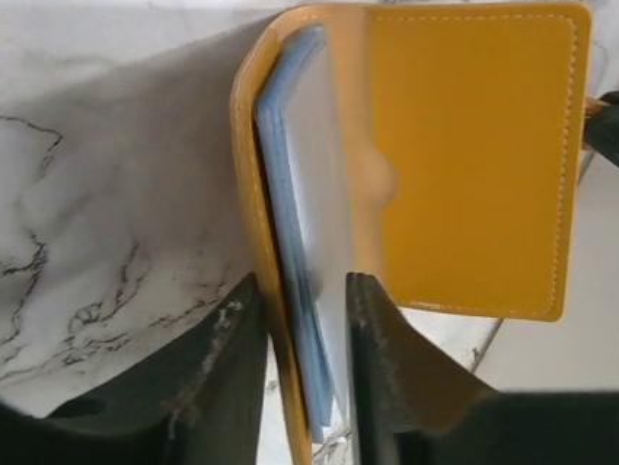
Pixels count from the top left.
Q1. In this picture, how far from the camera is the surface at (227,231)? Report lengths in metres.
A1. 0.185

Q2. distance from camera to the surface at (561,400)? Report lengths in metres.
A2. 0.034

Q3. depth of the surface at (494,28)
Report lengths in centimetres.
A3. 16.0

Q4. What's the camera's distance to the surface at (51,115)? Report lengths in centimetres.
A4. 14.1

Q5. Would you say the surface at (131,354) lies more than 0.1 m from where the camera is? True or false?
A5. true

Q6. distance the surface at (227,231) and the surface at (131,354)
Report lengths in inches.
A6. 1.7

